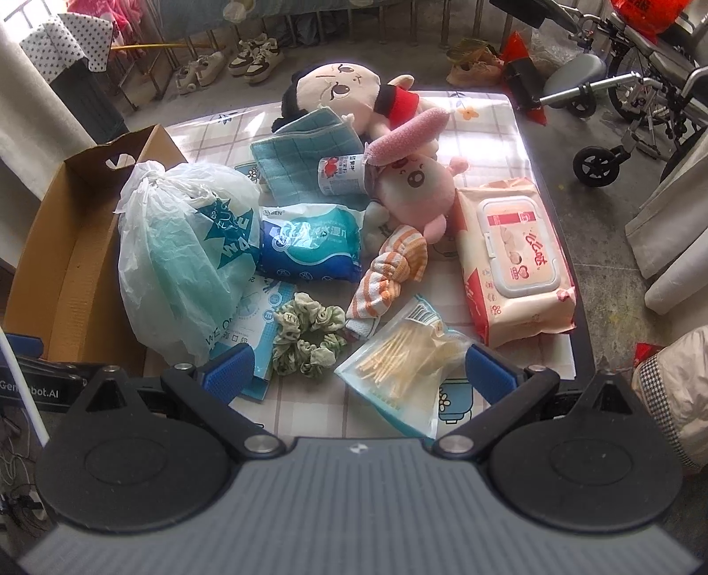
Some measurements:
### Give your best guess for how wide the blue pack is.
4.5 inches.

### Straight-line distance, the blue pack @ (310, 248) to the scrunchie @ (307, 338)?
3.8 inches.

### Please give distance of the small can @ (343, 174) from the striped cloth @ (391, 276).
5.6 inches.

